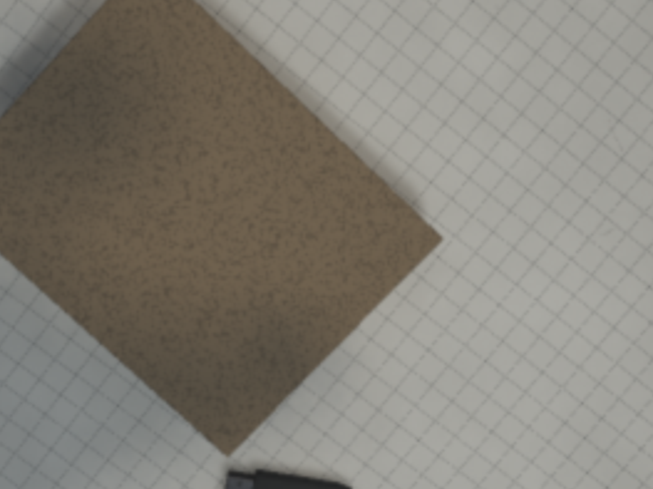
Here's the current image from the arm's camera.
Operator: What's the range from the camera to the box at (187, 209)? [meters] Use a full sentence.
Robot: As far as I can tell, the box at (187, 209) is 0.34m from the camera.
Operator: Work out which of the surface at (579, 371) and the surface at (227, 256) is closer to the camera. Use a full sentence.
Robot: Between the surface at (579, 371) and the surface at (227, 256), the one that comes first in depth is the surface at (227, 256).
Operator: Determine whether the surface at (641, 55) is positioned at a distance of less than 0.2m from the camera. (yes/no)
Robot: No
